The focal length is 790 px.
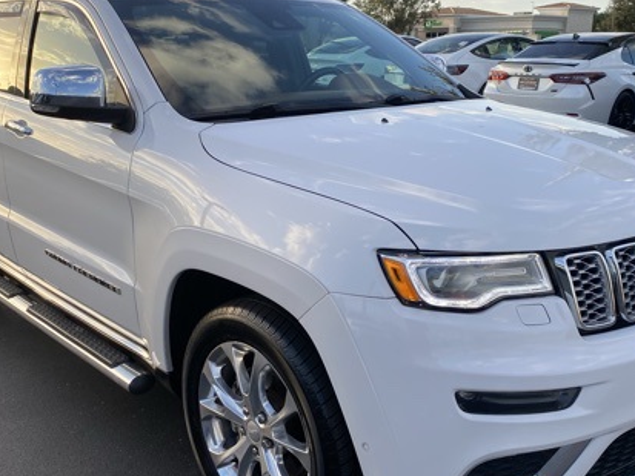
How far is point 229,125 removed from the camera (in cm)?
281

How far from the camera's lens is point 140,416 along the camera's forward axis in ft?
11.6

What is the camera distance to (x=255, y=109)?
9.91 ft

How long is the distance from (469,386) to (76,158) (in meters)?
1.96

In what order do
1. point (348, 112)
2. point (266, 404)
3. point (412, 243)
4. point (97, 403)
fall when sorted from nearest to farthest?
point (412, 243)
point (266, 404)
point (348, 112)
point (97, 403)

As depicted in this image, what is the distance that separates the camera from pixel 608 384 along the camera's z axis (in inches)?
80.3

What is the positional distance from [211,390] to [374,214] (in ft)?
3.20

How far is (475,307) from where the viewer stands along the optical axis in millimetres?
2020

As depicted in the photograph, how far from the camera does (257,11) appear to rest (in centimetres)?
359

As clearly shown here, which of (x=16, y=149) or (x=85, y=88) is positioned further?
(x=16, y=149)

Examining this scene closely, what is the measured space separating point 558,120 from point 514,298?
1.50 m

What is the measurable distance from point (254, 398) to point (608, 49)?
9852mm

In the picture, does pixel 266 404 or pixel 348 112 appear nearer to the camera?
pixel 266 404

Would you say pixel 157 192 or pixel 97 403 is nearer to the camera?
pixel 157 192

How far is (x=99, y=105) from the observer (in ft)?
9.38

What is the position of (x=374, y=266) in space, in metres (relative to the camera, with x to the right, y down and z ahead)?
(0.15, 0.07, 2.05)

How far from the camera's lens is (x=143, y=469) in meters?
3.12

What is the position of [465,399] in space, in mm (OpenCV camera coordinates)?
(375, 412, 1984)

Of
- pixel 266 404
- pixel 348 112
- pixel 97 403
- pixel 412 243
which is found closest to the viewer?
pixel 412 243

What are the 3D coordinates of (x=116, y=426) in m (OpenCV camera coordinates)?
(-0.90, 0.84, 3.47)

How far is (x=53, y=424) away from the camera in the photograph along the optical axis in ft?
11.4

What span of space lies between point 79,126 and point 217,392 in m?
1.28

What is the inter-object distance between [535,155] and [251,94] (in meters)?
1.14
